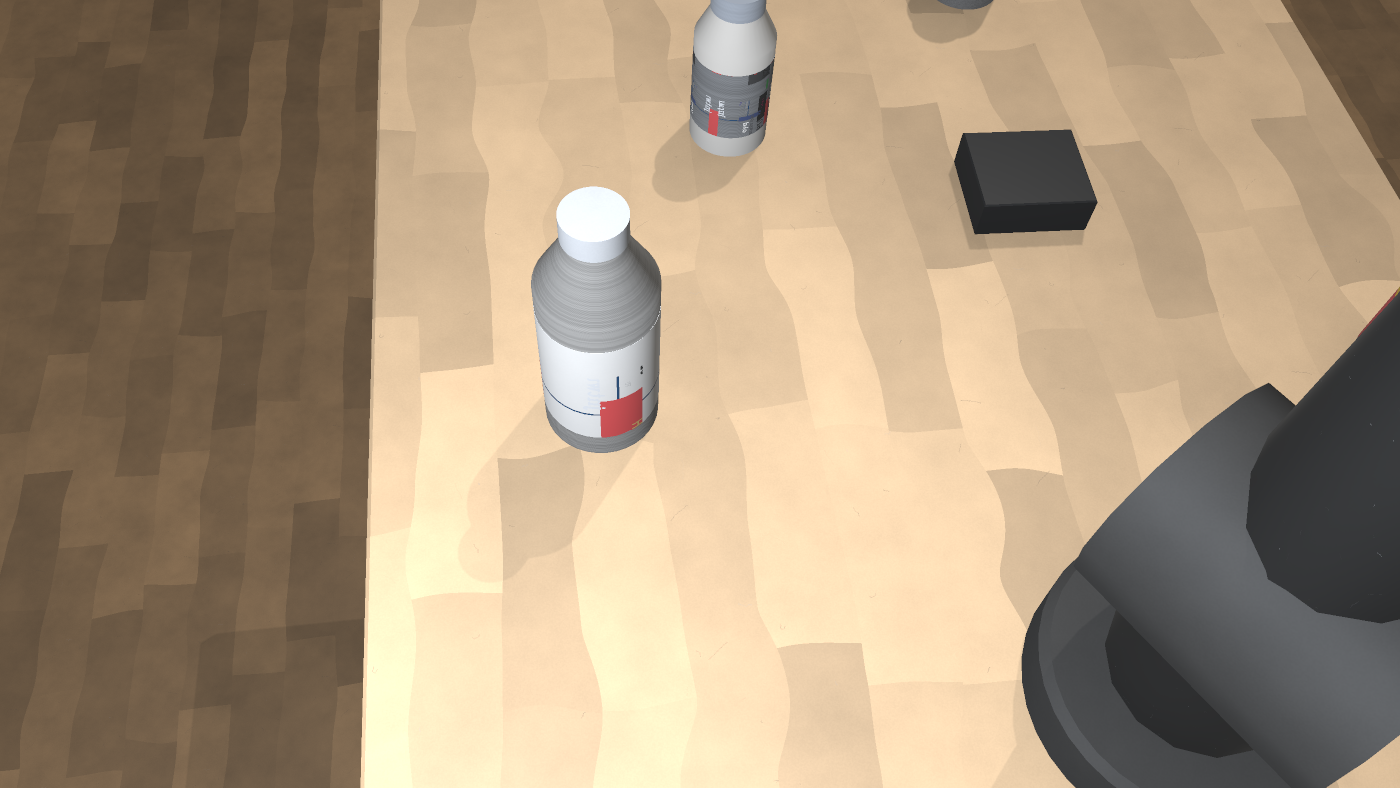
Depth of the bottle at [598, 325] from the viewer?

0.505 m

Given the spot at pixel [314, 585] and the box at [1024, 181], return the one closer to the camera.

The box at [1024, 181]

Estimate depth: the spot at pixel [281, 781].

1.203 m

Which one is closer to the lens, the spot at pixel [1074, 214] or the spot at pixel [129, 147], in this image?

The spot at pixel [1074, 214]

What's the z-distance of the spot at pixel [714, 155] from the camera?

0.705 m

